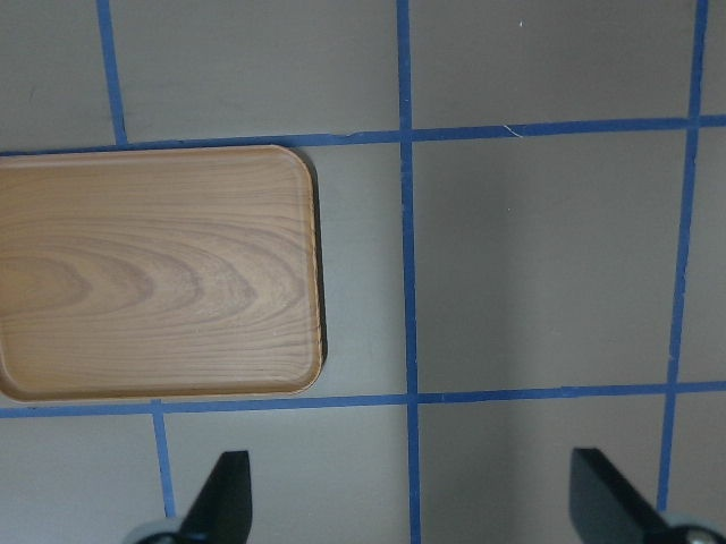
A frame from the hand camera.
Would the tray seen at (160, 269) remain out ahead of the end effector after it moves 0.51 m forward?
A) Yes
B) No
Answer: B
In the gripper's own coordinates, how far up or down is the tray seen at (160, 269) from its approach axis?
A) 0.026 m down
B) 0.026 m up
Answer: B
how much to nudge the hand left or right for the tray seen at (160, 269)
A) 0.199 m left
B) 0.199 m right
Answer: A
